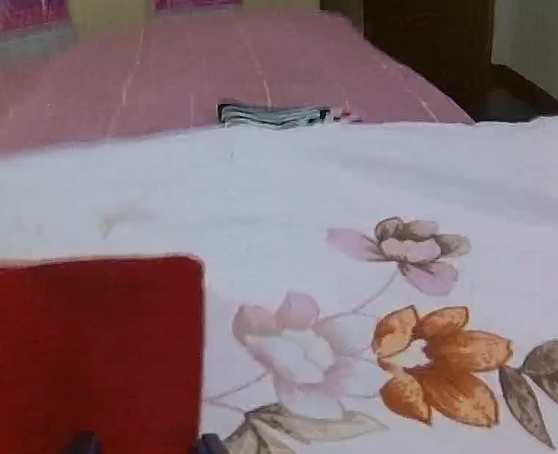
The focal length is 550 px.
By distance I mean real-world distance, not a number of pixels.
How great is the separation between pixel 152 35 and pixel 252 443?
166.3 cm

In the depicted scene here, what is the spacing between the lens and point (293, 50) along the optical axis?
1376mm

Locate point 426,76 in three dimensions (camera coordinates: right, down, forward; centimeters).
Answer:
(83.4, -83.9, 289.9)

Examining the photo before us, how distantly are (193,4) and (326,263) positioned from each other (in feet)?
7.346

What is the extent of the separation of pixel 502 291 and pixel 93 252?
178mm

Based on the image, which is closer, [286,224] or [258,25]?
[286,224]

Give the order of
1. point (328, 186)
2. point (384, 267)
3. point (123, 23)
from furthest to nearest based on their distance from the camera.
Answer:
point (123, 23)
point (328, 186)
point (384, 267)

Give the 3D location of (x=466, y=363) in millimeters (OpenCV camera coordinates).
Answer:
(66, 43, 177)

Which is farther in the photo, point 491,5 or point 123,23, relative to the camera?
point 491,5

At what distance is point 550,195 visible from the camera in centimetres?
27.3

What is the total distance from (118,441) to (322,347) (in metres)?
0.083

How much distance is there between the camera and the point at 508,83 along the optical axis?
9.404 feet

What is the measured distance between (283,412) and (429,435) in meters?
0.047

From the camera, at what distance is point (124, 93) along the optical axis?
112.0 centimetres

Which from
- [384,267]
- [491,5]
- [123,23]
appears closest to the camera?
[384,267]

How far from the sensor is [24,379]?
14.0cm

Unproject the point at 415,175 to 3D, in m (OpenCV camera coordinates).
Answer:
(0.074, -0.029, 0.292)

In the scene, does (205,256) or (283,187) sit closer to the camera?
(205,256)

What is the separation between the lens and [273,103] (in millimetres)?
1034

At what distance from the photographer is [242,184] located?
28.7 cm

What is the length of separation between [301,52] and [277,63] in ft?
0.435

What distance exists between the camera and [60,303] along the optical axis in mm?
193

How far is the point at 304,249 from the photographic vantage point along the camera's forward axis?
0.235 metres
